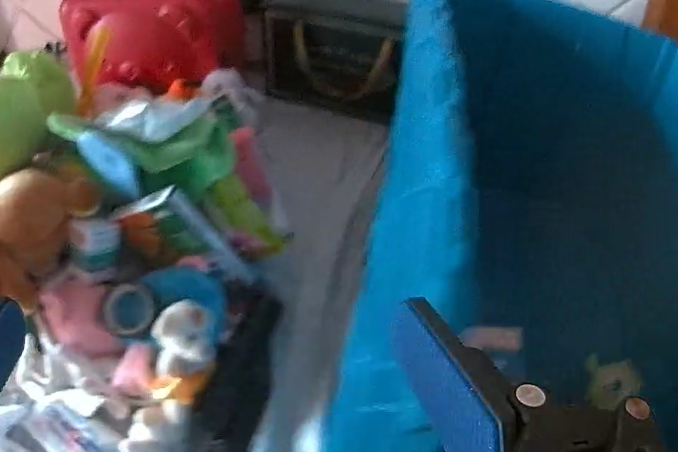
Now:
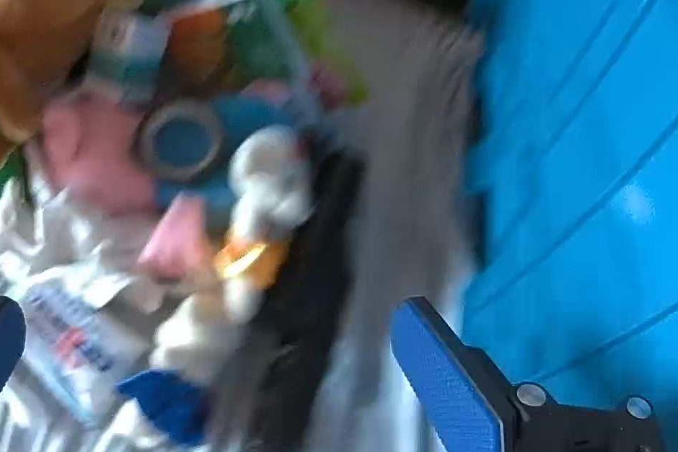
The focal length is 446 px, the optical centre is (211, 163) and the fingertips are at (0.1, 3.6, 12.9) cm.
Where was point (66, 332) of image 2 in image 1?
[71, 432]
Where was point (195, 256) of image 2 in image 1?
[144, 384]
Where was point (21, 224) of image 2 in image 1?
[36, 364]
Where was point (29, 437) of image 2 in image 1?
out of view
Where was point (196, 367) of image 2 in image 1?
out of view
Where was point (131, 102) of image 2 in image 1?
[100, 280]
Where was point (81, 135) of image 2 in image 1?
[65, 308]
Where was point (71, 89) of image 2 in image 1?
[61, 271]
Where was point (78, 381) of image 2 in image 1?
out of view
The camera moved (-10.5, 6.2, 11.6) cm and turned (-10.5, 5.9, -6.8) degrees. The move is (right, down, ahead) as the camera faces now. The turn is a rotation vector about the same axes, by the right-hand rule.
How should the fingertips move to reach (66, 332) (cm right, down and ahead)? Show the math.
Same point in image 1: (71, 432)
Lens distortion: too large to triangulate
Estimated depth ≈ 26.7 cm
Right of the camera ≈ -9.5 cm
Down from the camera ≈ 11.1 cm
From the fingertips = (right, down, depth) - fingertips = (-9.5, 11.1, 26.7) - (0.1, 3.6, 12.9) = (-9.6, 7.5, 13.8) cm
Between the fingers? no
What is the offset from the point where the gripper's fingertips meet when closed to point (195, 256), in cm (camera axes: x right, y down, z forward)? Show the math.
Same point in image 1: (144, 384)
Lens distortion: too large to triangulate
Estimated depth ≈ 26.3 cm
Right of the camera = (x - centre x) × depth / focal length = (195 - 211) × 26.3 / 446 = -0.9 cm
Down from the camera = (y - centre y) × depth / focal length = (256 - 163) × 26.3 / 446 = 5.5 cm
From the fingertips = (right, down, depth) - fingertips = (-0.9, 5.5, 26.3) - (0.1, 3.6, 12.9) = (-1.0, 1.9, 13.4) cm
Between the fingers? no
